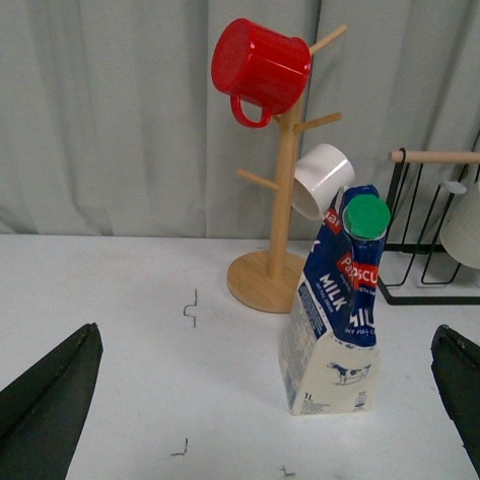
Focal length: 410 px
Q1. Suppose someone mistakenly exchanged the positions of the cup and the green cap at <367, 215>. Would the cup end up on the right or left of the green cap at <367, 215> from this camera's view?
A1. right

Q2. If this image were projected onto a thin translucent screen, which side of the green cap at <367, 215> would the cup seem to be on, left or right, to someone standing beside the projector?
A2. left

